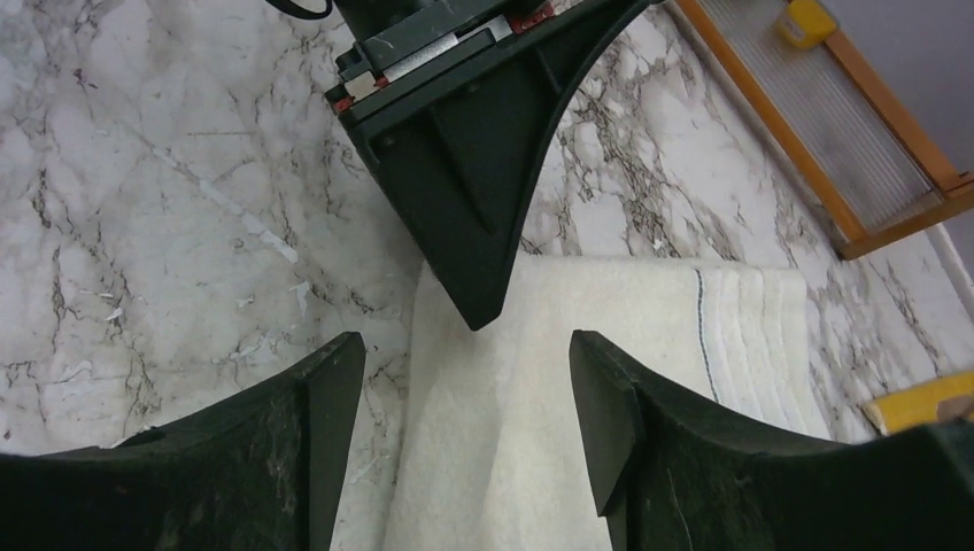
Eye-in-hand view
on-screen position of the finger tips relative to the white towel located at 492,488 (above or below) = above
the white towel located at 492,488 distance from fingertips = 0.113 m
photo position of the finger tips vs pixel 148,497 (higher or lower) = higher
